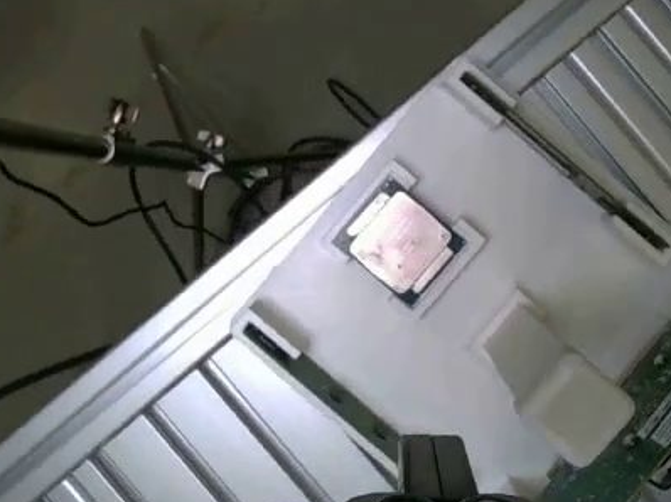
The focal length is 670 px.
**Who's farther from the camera here, the surface at (213,36) or the square processor chip located at (398,240)?**
surface at (213,36)

**Report the depth value at the white holder located at (520,233). (in millimeters) Leave out the unit.**
346

**How far off is the white holder located at (520,233) from the square processor chip located at (398,240)? (in millimeters) Leave out the unit.**
66

**How far is the surface at (663,108) from where the picture was taken? (in millimeters) Leave out the unit.**
343

**Looking at this photo, what's the depth of the surface at (24,140)? (in millimeters) Leave out the unit.**
424

**So how far away from us is the surface at (452,391) in this picture? (in millimeters) Leave out the unit.**
356

**the surface at (424,37) further from lens than the surface at (666,17)**
yes

**dist the surface at (666,17) to the surface at (424,37)? (in millimeters) Leave out the unit.**
868

